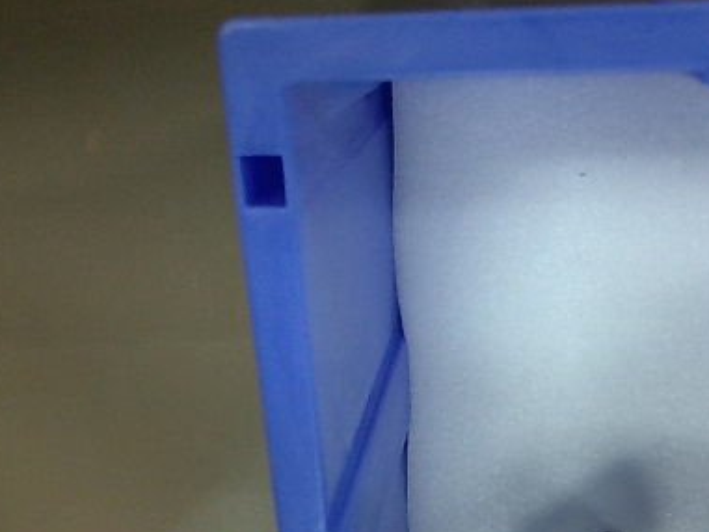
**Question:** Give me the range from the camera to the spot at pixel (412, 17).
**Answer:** roughly 15.0cm

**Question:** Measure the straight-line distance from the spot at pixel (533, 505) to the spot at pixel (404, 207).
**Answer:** roughly 11.5cm

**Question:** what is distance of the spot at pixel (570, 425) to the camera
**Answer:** roughly 28.6cm

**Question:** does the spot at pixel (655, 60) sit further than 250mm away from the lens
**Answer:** no

